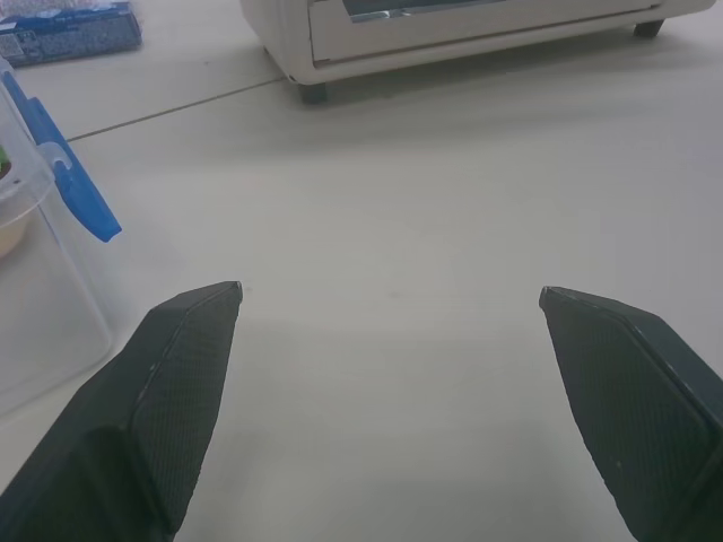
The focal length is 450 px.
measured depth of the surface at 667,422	6.2 cm
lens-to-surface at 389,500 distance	9.9 cm
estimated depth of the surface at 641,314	7.5 cm
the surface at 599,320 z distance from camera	7.9 cm
